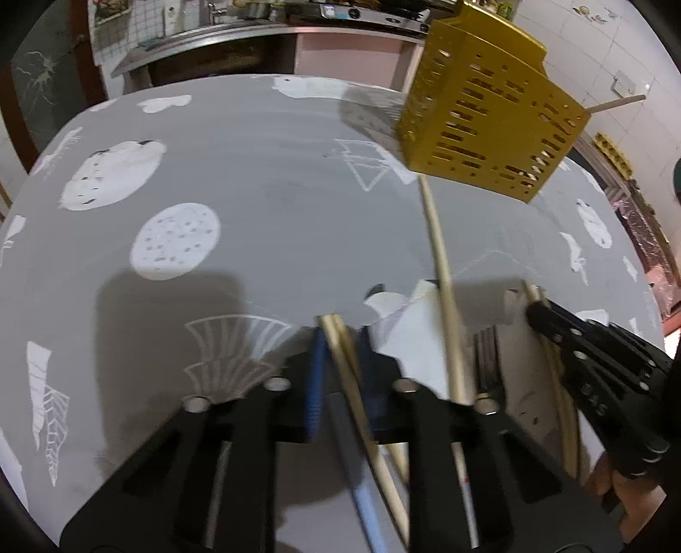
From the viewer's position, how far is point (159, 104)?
214mm

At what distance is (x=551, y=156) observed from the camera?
17.1 centimetres

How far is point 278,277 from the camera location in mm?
138

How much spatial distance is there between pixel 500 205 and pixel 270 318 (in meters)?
0.218

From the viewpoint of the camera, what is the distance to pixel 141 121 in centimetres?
19.3

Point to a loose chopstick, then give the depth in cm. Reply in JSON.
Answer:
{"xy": [441, 272], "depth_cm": 15.5}

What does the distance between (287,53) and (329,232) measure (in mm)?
951

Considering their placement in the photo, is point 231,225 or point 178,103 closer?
point 231,225

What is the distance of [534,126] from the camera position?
0.149m

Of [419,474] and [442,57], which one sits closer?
[419,474]

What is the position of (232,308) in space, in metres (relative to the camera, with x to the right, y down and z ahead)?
(-0.055, 0.019, 0.125)

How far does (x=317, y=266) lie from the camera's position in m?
0.145

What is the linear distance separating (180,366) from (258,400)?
70 mm

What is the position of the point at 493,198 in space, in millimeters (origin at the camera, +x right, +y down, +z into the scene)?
(145, -69, 211)

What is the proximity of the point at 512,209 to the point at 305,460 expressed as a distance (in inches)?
10.22

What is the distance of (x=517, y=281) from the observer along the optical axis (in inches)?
6.50

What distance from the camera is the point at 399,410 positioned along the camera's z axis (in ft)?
0.217

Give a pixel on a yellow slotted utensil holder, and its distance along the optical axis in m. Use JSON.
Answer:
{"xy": [490, 119], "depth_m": 0.155}

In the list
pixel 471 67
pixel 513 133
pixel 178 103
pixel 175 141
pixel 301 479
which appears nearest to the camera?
pixel 301 479
